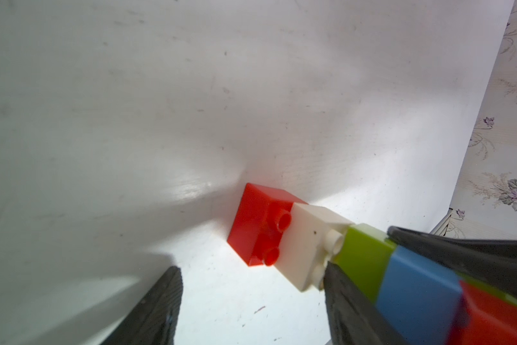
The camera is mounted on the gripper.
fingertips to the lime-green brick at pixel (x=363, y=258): Right by 4.5cm / up by 1.1cm / back by 0.1cm.
